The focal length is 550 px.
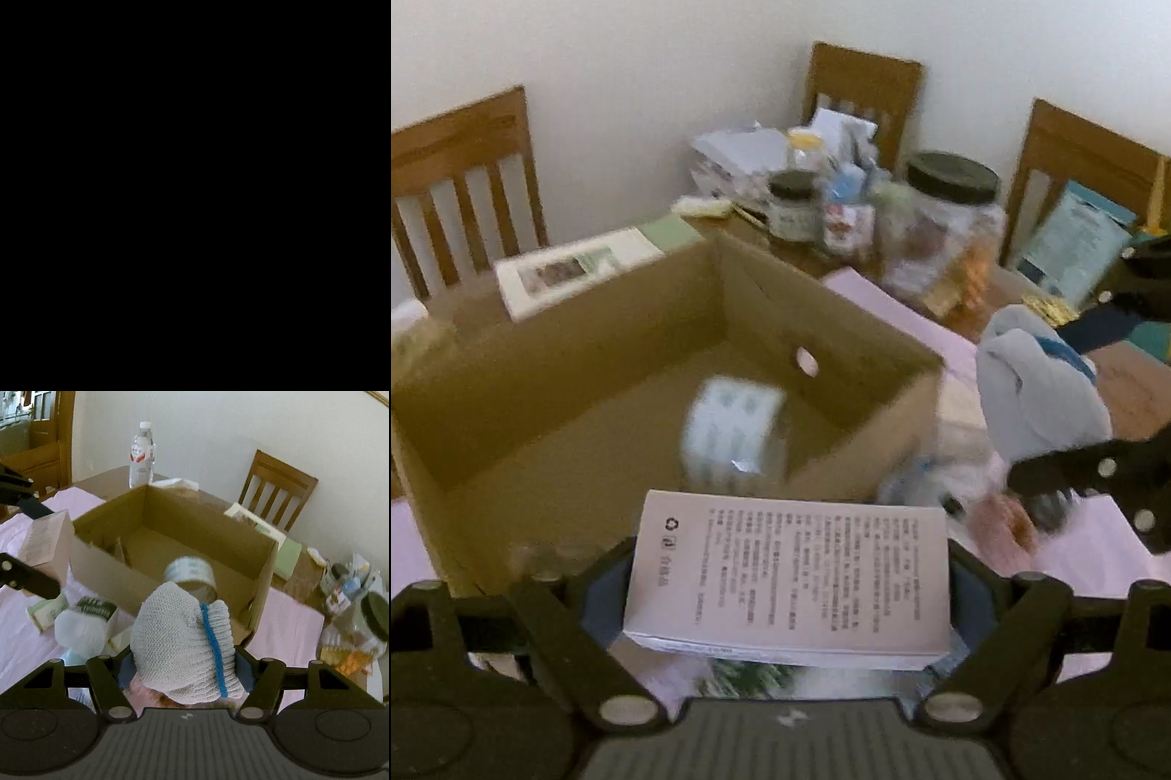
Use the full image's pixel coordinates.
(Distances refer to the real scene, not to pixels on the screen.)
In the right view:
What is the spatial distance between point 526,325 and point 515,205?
39.14 inches

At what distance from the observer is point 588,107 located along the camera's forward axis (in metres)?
1.154

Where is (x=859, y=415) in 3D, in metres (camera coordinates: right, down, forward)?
(0.057, 0.019, 0.400)

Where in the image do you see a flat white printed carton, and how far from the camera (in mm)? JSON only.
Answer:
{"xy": [790, 571], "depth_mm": 119}

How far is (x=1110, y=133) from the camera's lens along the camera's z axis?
0.863 m

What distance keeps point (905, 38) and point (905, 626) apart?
144.8 centimetres

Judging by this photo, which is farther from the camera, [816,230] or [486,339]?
[816,230]

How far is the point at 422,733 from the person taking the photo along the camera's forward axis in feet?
0.145

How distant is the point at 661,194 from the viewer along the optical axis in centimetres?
142.1

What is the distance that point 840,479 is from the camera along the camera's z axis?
28.7cm

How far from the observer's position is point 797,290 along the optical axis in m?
0.390

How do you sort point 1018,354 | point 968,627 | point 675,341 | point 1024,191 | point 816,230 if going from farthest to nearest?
1. point 1024,191
2. point 816,230
3. point 675,341
4. point 1018,354
5. point 968,627

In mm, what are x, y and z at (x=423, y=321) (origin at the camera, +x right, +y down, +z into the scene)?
(-329, -68, 430)

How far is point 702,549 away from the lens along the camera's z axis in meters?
0.124

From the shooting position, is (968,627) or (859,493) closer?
(968,627)

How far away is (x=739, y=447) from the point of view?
297 millimetres

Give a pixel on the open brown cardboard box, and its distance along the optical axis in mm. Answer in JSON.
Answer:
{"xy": [450, 400], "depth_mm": 327}

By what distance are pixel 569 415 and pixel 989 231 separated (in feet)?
1.349

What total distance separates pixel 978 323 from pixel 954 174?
0.154 metres
